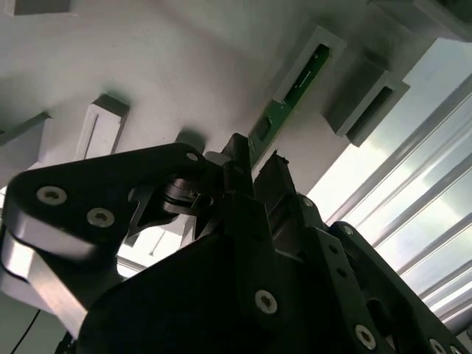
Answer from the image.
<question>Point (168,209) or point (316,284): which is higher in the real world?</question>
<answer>point (316,284)</answer>
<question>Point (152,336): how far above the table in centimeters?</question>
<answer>12.6 cm</answer>
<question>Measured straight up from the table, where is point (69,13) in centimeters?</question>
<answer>0.0 cm</answer>
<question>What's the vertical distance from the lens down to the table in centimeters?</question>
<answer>15.5 cm</answer>
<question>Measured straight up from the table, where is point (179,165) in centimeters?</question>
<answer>6.8 cm</answer>
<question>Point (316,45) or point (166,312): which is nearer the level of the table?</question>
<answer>point (316,45)</answer>
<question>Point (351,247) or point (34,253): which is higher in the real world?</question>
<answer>point (34,253)</answer>
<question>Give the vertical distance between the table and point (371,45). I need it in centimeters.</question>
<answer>0.0 cm</answer>
